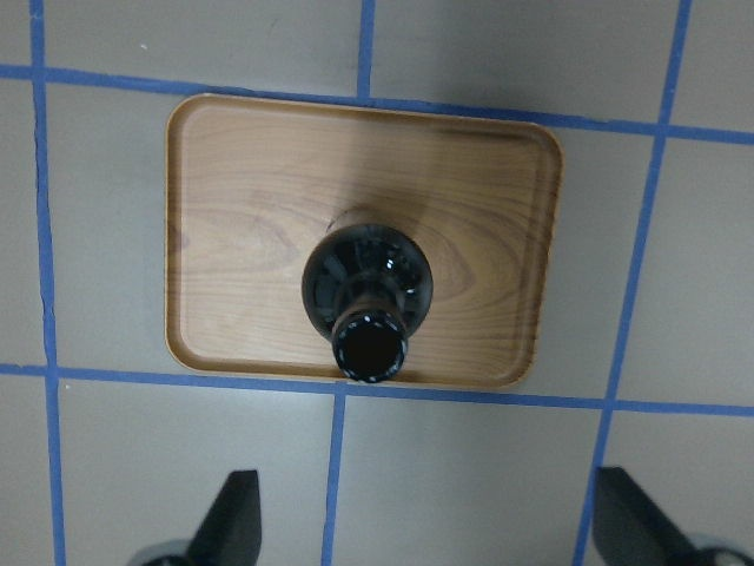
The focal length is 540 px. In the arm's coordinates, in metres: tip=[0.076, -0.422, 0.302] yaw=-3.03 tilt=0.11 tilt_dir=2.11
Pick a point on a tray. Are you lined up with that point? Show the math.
Tray: pixel (263, 171)
Going straight down, the gripper lands at: (399, 376)
Gap right in the image ≈ -0.090 m
Gap up in the image ≈ 0.089 m
Image right, in the arm's axes = (cos(yaw), sin(yaw)) = (cos(-3.03), sin(-3.03)) = (-0.994, -0.111)
Image up, in the arm's axes = (-sin(yaw), cos(yaw)) = (0.111, -0.994)
Move = gap right × image right + gap up × image up = -0.090 × (-0.994, -0.111) + 0.089 × (0.111, -0.994) = (0.099, -0.078) m
Goal = tip + move = (0.076, -0.422) + (0.099, -0.078) = (0.175, -0.500) m
Length of the move = √(0.099² + (-0.078)²) = 0.126 m
Lined up (within 0.02 m)? 0.126 ≥ 0.02, so no
